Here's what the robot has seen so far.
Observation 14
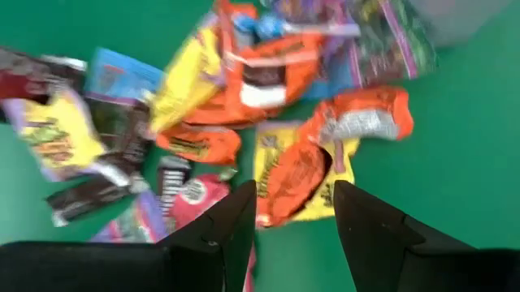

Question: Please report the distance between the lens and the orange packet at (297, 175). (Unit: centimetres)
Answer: 17.1

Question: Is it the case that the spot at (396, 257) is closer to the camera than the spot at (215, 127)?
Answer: yes

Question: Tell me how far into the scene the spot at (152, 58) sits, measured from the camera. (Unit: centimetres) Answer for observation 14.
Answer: 22.8

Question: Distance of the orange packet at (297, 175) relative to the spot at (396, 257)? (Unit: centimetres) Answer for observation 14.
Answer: 11.0

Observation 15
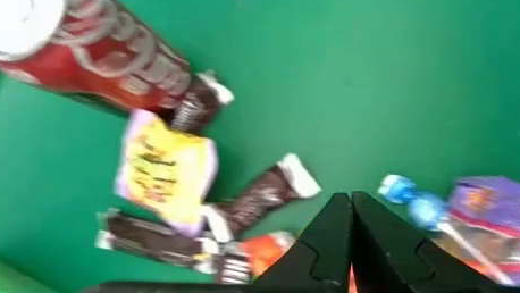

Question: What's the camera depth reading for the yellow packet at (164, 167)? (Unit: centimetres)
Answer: 24.5

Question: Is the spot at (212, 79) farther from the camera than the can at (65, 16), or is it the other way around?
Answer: spot at (212, 79)

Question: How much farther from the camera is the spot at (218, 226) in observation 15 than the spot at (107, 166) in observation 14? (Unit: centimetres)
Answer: 5.4

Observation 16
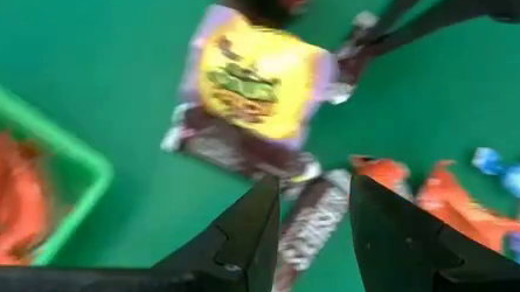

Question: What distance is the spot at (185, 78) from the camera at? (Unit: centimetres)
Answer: 23.7

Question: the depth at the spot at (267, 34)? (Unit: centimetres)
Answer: 22.6

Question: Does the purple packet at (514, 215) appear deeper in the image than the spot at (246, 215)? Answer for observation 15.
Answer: no

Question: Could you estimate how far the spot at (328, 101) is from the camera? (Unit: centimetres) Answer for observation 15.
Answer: 26.2

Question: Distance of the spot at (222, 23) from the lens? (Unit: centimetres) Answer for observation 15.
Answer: 29.4

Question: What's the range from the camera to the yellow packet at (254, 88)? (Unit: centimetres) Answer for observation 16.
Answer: 21.9

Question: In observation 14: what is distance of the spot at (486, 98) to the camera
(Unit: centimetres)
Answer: 18.0

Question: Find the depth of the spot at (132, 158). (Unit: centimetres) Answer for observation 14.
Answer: 20.3

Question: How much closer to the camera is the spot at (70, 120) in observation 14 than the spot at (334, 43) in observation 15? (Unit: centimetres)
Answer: 7.3

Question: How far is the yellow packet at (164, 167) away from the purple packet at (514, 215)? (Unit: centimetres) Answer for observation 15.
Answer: 21.5

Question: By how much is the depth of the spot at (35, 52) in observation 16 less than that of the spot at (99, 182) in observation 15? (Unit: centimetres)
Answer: 7.2

